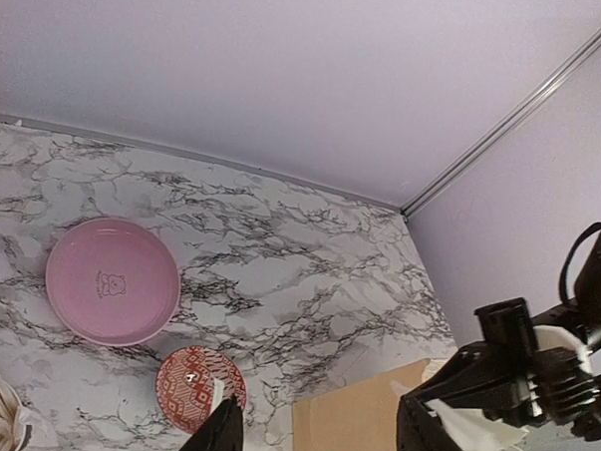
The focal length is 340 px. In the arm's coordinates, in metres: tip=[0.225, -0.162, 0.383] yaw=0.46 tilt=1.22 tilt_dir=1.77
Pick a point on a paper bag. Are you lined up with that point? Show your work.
Paper bag: pixel (344, 427)
Where the gripper would land if lowered straight down: (145, 447)
Gap right in the image ≈ 0.212 m
Gap up in the image ≈ 0.047 m
Image right, in the arm's axes = (cos(yaw), sin(yaw)) = (cos(0.46), sin(0.46)) = (0.896, 0.444)
Image up, in the arm's axes = (-sin(yaw), cos(yaw)) = (-0.444, 0.896)
Move = gap right × image right + gap up × image up = 0.212 × (0.896, 0.444) + 0.047 × (-0.444, 0.896) = (0.169, 0.136) m
New position = tip + move = (0.225, -0.162) + (0.169, 0.136) = (0.394, -0.026) m
Length of the move = √(0.169² + 0.136²) = 0.217 m
Lined up (within 0.02 m)? 0.217 ≥ 0.02, so no
